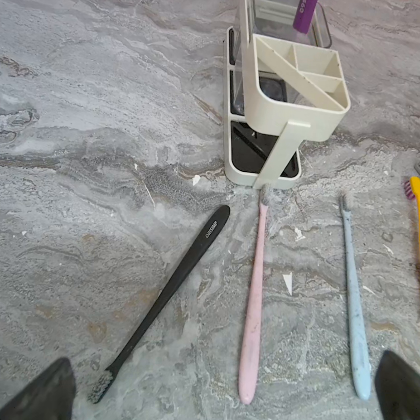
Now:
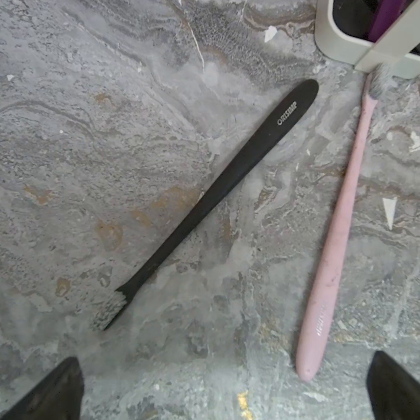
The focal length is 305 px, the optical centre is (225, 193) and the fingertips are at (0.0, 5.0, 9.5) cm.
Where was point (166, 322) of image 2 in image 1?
[142, 389]
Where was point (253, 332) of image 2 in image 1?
[205, 386]
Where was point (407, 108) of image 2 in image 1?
[290, 213]
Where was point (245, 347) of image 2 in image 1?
[200, 398]
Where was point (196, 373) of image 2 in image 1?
out of view
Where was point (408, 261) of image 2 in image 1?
[306, 315]
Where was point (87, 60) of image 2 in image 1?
[76, 213]
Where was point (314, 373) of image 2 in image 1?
[251, 403]
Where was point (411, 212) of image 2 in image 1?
[303, 281]
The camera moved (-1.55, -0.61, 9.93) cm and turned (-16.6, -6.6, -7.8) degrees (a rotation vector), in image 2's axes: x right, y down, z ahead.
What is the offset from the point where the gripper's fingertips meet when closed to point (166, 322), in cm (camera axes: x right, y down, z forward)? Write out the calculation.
Match in image 1: (142, 389)
Lens distortion: small, but non-square pixels can throw off triangulation
Depth by eye ≈ 16.2 cm
Right of the camera ≈ -3.1 cm
Down from the camera ≈ 6.4 cm
Offset = (right, down, depth) − fingertips = (-3.1, 6.4, 16.2) − (0.0, 5.0, 9.5) = (-3.1, 1.4, 6.7) cm
Is that point where the fingertips would close? no
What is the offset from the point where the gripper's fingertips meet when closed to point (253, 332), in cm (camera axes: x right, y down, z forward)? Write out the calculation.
Match in image 1: (205, 386)
Lens distortion: small, but non-square pixels can throw off triangulation
Depth by eye ≈ 16.7 cm
Right of the camera ≈ 1.6 cm
Down from the camera ≈ 7.1 cm
Offset = (right, down, depth) − fingertips = (1.6, 7.1, 16.7) − (0.0, 5.0, 9.5) = (1.6, 2.1, 7.2) cm
Is that point where the fingertips would close? no
